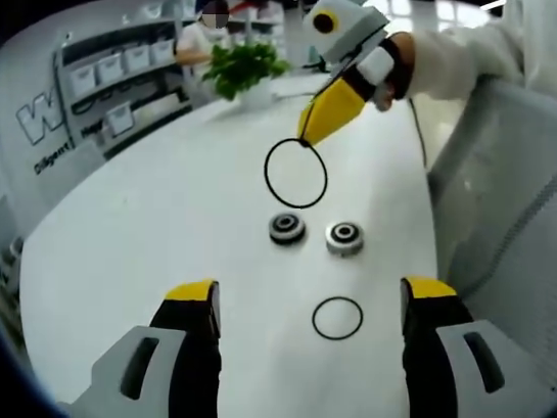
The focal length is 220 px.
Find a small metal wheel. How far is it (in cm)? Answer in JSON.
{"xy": [285, 227], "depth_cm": 24.0}
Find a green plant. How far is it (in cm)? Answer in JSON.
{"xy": [237, 68], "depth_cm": 71.5}
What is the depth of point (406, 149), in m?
0.406
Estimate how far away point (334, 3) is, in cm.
15.5
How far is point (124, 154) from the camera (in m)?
0.692
